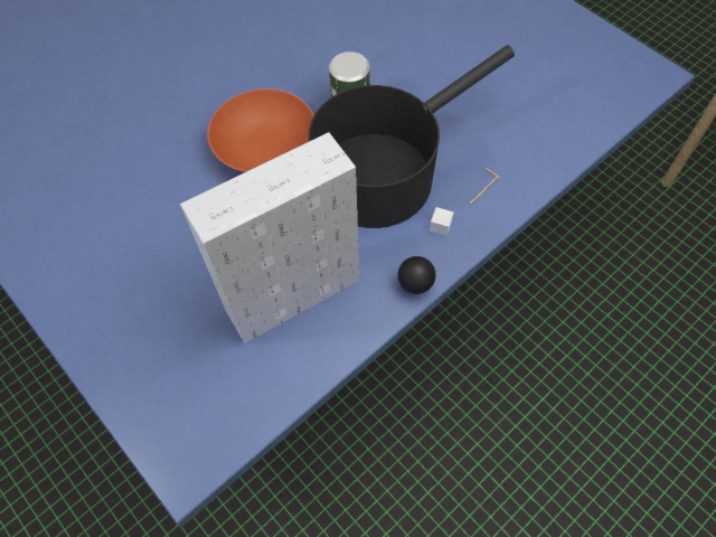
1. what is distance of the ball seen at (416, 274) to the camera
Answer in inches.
38.6 in
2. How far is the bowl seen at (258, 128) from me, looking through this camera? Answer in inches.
46.7 in
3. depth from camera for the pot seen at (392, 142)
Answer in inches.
45.9 in
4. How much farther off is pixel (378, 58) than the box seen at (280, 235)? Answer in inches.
17.7 in
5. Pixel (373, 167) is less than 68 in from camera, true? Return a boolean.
True
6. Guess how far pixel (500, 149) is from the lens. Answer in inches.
45.6 in
